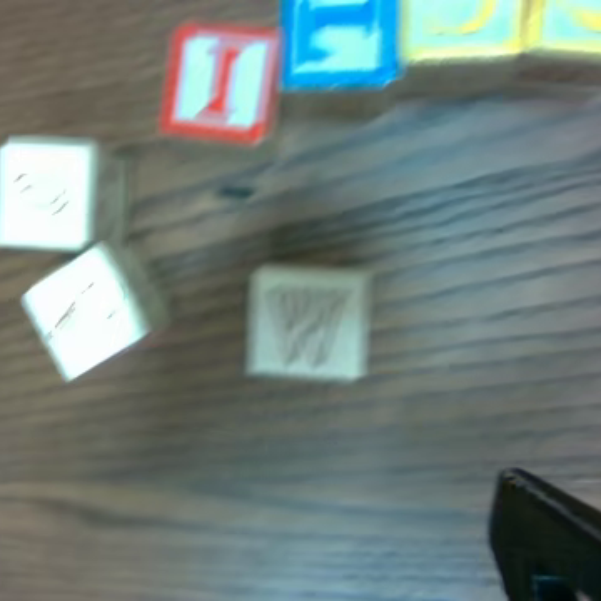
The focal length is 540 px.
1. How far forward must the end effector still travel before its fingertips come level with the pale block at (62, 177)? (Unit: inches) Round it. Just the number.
3
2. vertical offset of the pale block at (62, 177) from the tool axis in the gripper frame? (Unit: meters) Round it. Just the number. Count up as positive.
0.04
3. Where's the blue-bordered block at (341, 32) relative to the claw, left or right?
right
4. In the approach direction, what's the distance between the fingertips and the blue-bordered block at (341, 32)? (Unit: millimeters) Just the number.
83
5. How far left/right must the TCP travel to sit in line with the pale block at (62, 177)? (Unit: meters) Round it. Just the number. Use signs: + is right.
-0.05
